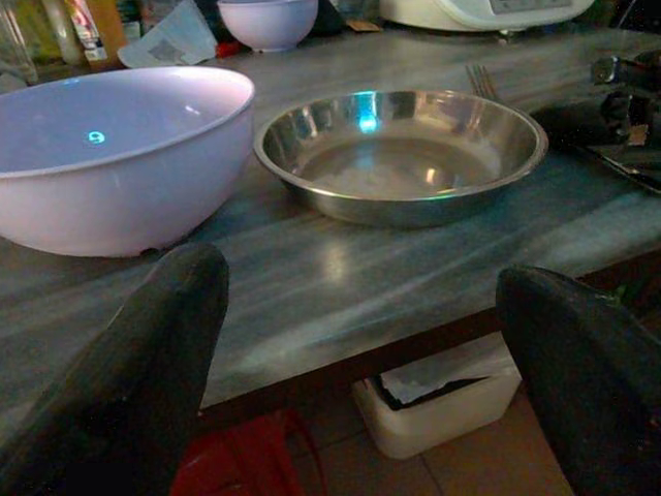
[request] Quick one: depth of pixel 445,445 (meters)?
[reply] 0.851 m
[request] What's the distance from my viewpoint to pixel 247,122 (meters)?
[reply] 0.190 m
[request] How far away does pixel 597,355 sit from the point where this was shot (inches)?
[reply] 2.6 in
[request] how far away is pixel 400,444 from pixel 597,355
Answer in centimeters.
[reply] 85.5 cm
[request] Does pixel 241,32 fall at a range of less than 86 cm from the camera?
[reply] yes
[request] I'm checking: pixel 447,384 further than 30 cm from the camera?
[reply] yes
